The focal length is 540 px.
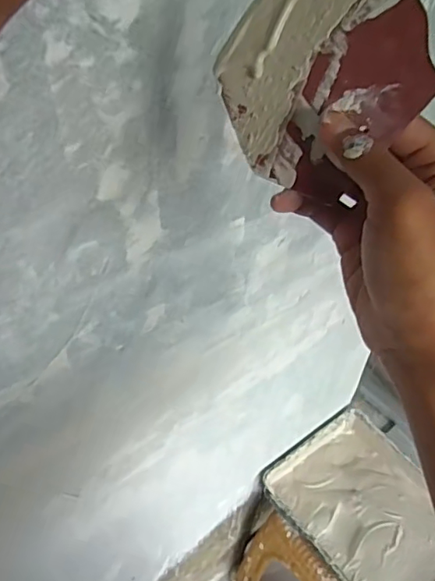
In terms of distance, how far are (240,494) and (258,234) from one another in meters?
0.687

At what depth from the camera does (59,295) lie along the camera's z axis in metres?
0.420

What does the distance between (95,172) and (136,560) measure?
0.738 meters

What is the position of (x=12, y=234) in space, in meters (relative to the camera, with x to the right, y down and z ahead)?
(-0.138, -0.037, 0.359)

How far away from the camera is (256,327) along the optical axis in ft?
2.163

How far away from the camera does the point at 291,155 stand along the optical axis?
10.87 inches

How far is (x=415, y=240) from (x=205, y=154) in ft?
0.802

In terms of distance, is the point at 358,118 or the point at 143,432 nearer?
the point at 358,118

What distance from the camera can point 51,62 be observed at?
1.029 ft

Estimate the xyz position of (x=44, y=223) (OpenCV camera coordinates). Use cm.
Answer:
(-12.0, -4.6, 37.2)

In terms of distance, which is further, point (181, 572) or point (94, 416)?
point (181, 572)

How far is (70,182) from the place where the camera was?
0.367 m

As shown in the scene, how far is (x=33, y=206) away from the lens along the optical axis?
35.9cm

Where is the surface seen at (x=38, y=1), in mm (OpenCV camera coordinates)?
(-95, -153, 291)

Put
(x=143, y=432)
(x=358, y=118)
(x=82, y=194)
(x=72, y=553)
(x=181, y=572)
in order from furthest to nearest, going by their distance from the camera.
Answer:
1. (x=181, y=572)
2. (x=72, y=553)
3. (x=143, y=432)
4. (x=82, y=194)
5. (x=358, y=118)

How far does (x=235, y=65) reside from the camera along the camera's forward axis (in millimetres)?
283

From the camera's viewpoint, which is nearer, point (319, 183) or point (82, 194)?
point (319, 183)

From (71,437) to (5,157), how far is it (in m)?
0.312

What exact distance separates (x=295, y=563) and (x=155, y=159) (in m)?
0.903

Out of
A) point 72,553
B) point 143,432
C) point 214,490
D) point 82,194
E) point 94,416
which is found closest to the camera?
point 82,194

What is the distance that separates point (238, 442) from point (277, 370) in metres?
0.166

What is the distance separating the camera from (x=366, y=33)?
254 millimetres

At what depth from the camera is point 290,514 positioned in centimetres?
100.7
